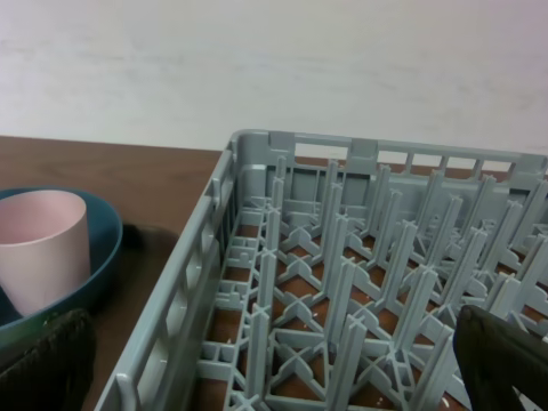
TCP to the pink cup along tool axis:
14.1 cm
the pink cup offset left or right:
left: 15.3 cm
